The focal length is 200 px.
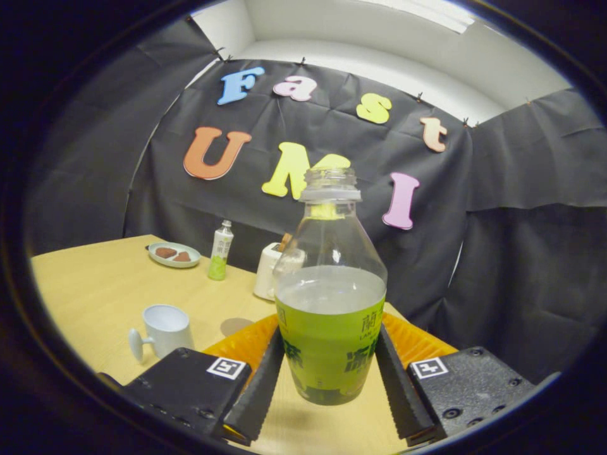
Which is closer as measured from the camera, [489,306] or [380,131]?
[489,306]

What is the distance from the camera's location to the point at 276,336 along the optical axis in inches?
4.02

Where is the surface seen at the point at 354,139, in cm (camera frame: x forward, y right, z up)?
(92.0, 24.2, 51.2)

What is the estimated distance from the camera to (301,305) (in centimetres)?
8.4

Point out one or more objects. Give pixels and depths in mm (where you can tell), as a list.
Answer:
- orange coaster (250,341): 94 mm
- table (92,291)
- white cup (165,328)
- uncapped bottle (329,316): 79 mm

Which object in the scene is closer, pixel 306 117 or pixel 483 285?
pixel 483 285

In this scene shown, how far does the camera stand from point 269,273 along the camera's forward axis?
56.3 cm

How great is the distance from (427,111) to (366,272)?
56.96 inches

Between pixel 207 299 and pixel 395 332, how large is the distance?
498 millimetres

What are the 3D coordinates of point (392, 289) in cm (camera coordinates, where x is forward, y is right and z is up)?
(88.3, 42.5, -34.7)

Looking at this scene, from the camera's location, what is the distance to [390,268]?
0.887 m

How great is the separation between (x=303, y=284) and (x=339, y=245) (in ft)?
0.083

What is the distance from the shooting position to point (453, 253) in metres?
0.836

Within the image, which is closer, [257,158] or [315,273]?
[315,273]

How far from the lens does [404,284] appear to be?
0.877m

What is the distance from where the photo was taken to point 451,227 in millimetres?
844

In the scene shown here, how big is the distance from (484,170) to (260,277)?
1236mm

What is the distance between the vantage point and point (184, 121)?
83.7cm
